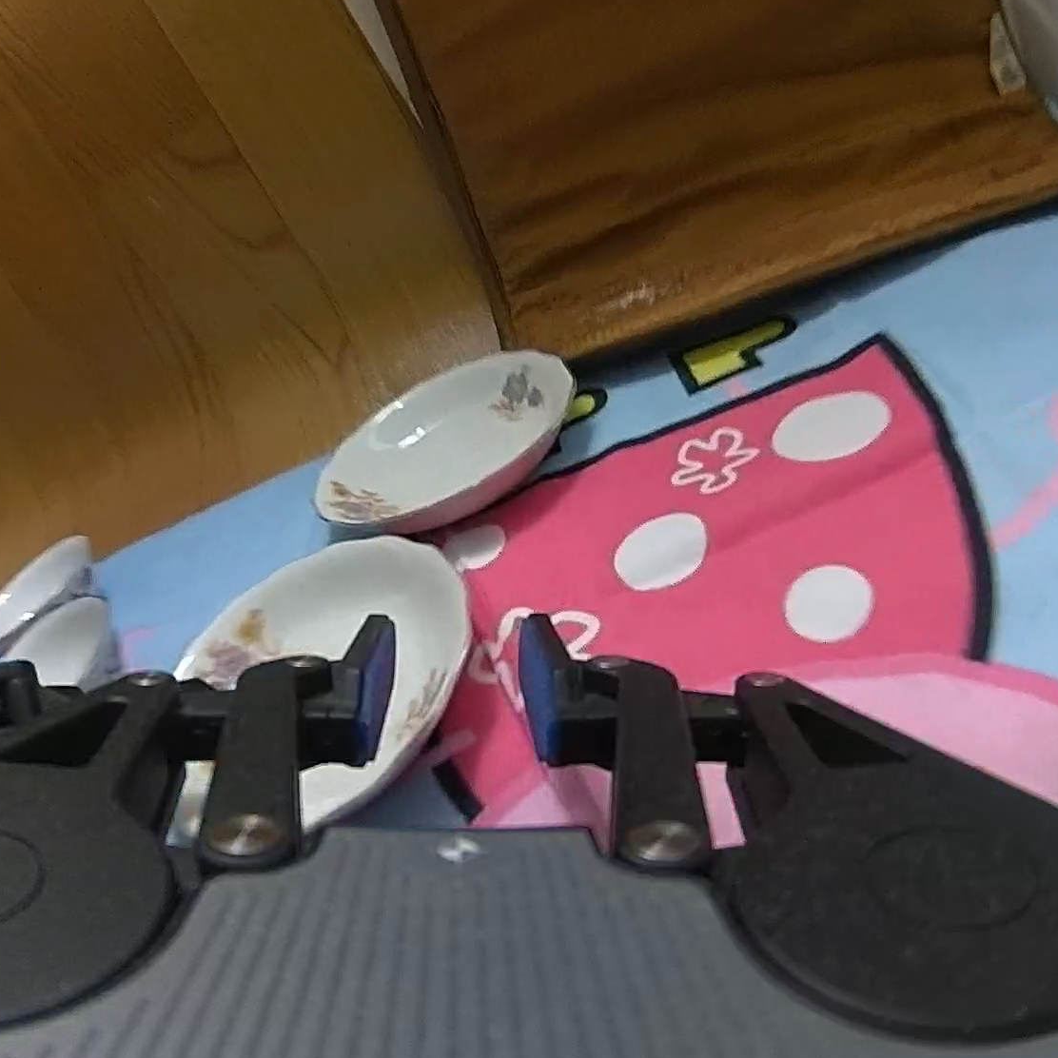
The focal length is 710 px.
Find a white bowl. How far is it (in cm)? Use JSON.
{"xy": [449, 447], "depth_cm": 31.4}
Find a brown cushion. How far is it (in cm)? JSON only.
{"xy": [697, 82], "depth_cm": 31.1}
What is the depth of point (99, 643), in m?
0.242
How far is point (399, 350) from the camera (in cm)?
40.2
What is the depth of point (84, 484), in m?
0.450
